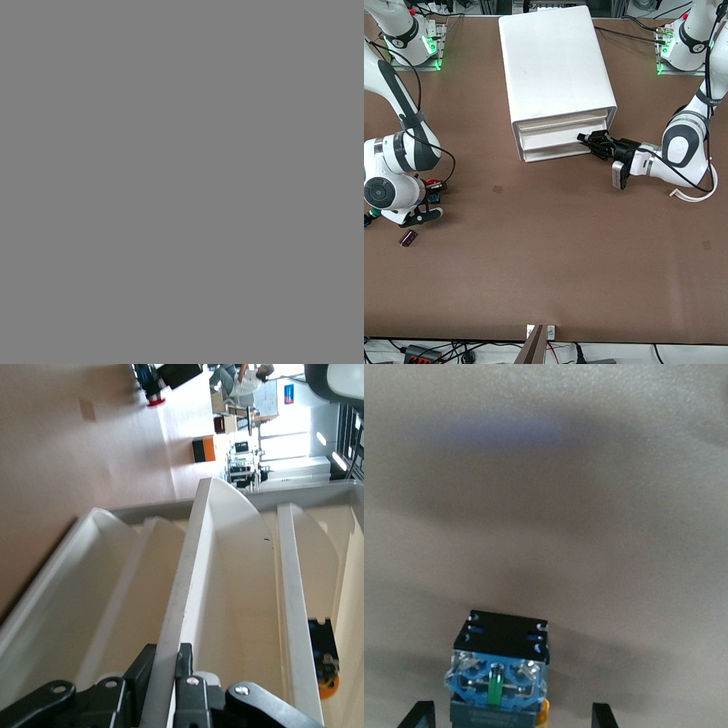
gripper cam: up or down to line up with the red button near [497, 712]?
Camera frame says up.

